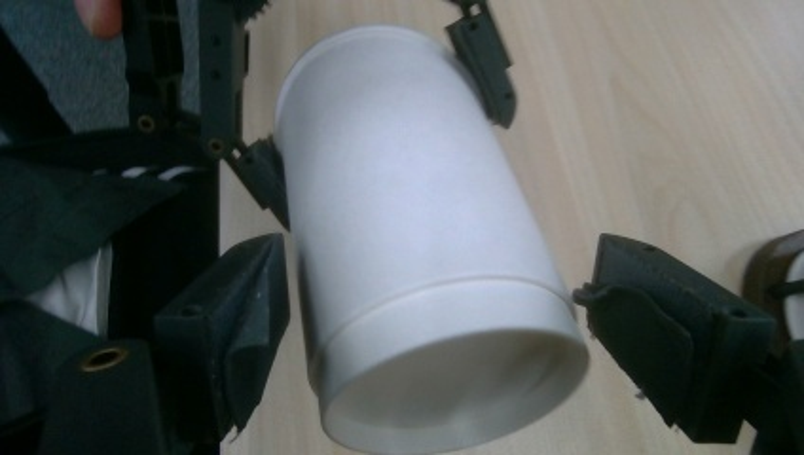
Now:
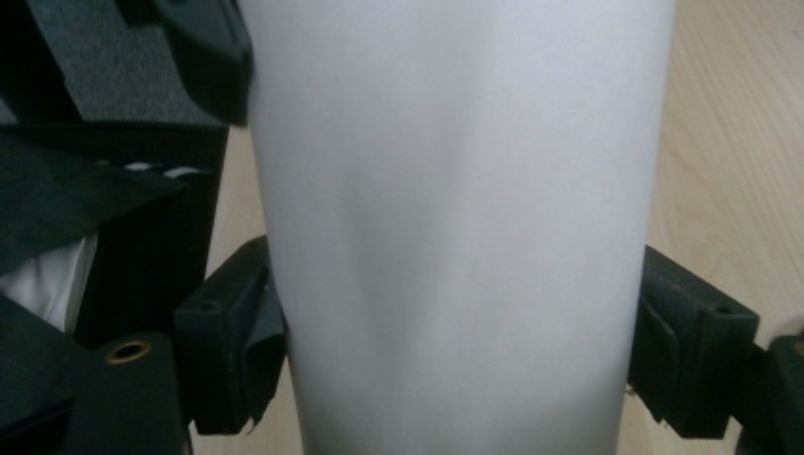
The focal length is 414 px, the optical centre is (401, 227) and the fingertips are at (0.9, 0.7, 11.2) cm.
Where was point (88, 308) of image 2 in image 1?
[115, 309]
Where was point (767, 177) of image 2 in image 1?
[722, 116]
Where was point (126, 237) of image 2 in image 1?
[137, 240]
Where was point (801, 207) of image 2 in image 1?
[753, 142]
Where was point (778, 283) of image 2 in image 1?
[732, 215]
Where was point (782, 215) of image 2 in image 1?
[736, 151]
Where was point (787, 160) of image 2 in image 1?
[741, 97]
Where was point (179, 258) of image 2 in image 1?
[189, 255]
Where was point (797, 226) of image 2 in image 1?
[750, 160]
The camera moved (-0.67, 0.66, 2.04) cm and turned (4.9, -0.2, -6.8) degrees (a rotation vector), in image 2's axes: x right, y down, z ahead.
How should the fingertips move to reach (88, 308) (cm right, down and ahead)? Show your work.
Match in image 1: (115, 309)
Lens distortion: small
Without the rotation = (115, 309) rotated by (-4.9, 0.2, 6.8) degrees = (102, 311)
Parallax in x = 102 − 88 = 14 px
Pixels from centre = 102 − 401 = -299 px
Depth = (focal length × move right − pixels from centre × move ahead) / parallax = (414 × (-0.67) − (-299) × 2.04) / 14 = (-277.38 − (-609.96)) / 14 = 332.58 / 14 = 23.8 cm
Right of the camera ≈ -18.2 cm
Down from the camera ≈ 4.7 cm
Offset = (right, down, depth) − fingertips = (-18.2, 4.7, 23.8) − (0.9, 0.7, 11.2) = (-19.1, 4.0, 12.6) cm
Would closing now pinch that exact spot? no
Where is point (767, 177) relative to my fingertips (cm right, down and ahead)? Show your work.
Match in image 1: (722, 116)
Lens distortion: small
Without the rotation = (722, 116) rotated by (-4.9, 0.2, 6.8) degrees = (728, 191)
Parallax in x = 728 − 767 = -39 px
Pixels from centre = 728 − 401 = 327 px
Depth = (focal length × move right − pixels from centre × move ahead) / parallax = (414 × (-0.67) − 327 × 2.04) / (-39) = (-277.38 − 667.08) / (-39) = -944.46 / (-39) = 24.2 cm
Right of the camera ≈ 21.6 cm
Down from the camera ≈ -3.0 cm
Offset = (right, down, depth) − fingertips = (21.6, -3.0, 24.2) − (0.9, 0.7, 11.2) = (20.7, -3.7, 13.0) cm
Would closing now pinch that exact spot? no
